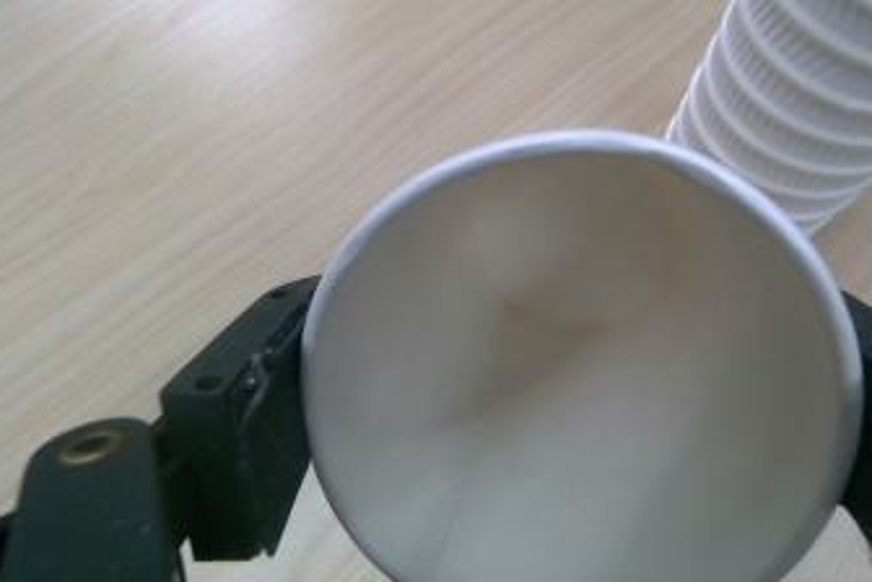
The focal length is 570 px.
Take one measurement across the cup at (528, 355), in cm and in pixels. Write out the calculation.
True span ≈ 7.3 cm
Edge pixels: (304, 355), (857, 355)
Apparent span = 857 - 304 = 553 px
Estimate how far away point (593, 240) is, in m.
0.13
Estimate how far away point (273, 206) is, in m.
0.24
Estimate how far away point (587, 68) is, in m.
0.29
